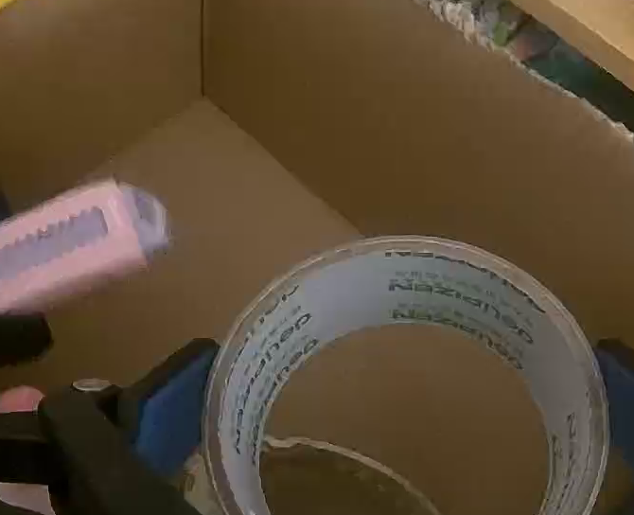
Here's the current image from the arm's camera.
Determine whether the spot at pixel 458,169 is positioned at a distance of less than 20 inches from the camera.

Yes

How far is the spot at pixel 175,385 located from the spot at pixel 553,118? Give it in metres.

About 0.104 metres

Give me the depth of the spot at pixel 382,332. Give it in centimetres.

About 24.3 centimetres

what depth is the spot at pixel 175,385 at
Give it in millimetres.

About 121 millimetres

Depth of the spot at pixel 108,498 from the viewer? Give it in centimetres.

About 7.1 centimetres

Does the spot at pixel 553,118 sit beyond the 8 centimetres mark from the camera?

Yes

